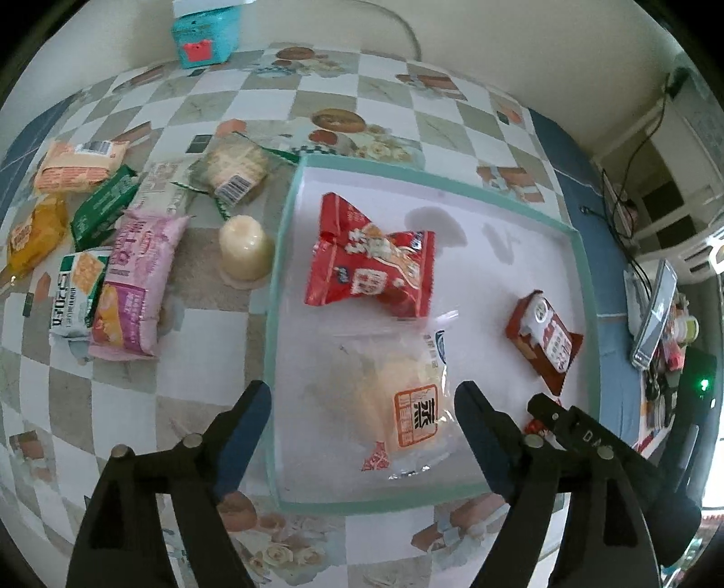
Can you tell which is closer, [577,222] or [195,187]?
[195,187]

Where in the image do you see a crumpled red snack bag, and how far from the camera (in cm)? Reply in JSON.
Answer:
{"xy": [369, 265], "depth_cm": 15.5}

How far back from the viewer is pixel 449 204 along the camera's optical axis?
227 mm

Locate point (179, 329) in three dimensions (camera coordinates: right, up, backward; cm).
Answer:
(-12.5, -1.3, -16.2)

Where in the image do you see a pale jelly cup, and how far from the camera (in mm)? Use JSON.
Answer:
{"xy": [245, 251], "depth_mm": 152}

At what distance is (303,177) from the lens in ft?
0.63

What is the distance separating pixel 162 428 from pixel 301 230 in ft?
0.58

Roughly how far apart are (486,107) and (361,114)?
0.22 meters

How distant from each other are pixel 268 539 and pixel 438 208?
0.30 metres

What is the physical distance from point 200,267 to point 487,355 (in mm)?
228

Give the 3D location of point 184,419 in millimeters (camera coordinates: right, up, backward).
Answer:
(-119, -73, -150)

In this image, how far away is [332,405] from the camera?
0.565ft

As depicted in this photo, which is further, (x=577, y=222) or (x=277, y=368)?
(x=577, y=222)

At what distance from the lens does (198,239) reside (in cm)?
17.8

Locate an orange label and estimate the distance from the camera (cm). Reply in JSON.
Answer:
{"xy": [398, 403], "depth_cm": 13.6}

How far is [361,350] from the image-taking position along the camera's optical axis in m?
0.18

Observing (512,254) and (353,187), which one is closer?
(353,187)

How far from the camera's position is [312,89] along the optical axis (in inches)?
9.33

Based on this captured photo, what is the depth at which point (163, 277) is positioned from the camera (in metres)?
0.15

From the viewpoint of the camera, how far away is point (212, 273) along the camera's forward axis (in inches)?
6.92
